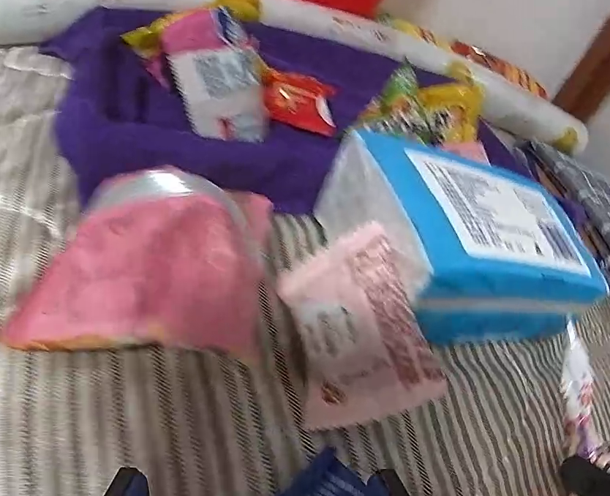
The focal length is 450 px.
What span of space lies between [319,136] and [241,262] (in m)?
0.19

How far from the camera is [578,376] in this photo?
0.604ft

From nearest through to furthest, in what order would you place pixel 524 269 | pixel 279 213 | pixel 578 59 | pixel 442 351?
1. pixel 524 269
2. pixel 442 351
3. pixel 279 213
4. pixel 578 59

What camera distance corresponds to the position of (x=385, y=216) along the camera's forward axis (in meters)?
0.18

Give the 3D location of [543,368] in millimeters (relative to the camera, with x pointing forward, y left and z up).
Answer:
(235, -144, -62)

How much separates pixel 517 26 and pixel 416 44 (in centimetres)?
31.8

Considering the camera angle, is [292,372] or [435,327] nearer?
[292,372]

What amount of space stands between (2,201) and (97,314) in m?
0.10

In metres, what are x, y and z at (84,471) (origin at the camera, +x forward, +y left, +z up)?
(0.113, 0.068, -0.066)

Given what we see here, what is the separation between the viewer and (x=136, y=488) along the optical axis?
9.0cm

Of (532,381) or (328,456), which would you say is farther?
(532,381)

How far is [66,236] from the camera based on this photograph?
0.18 metres

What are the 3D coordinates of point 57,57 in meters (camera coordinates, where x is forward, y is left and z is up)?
(0.287, 0.178, 0.159)

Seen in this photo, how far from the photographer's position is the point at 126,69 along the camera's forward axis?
9.68 inches

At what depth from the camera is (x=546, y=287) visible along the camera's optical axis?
0.652 ft

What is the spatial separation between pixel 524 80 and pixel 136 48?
1.891 feet

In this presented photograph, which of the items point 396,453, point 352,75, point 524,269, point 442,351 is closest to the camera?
point 396,453

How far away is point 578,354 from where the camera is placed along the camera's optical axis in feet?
0.62

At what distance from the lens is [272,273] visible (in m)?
0.20

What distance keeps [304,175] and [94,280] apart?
0.12 meters

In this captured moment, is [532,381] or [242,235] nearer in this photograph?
[242,235]

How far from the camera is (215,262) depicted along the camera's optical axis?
12.7cm

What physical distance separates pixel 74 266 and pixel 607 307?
40.6 cm
